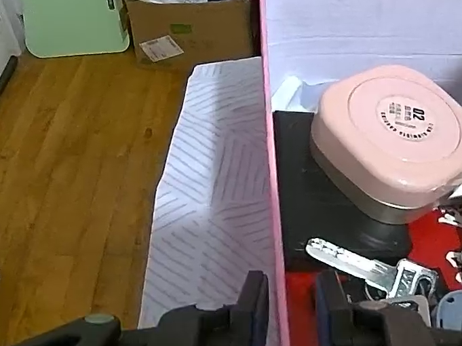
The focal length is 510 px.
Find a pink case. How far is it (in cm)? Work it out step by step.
Location: (392, 140)
Opposite edges: (336, 83), (447, 194)
Size in the image = √((447 - 336)² + (194 - 83)²) = 157 px
Physical size ≈ 7.3 cm
Depth = focal length × physical size / size in the image = 510 × 7.3 / 157 = 23.7 cm
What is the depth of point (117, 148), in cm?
128.7
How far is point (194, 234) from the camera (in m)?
0.242
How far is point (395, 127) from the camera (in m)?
0.230
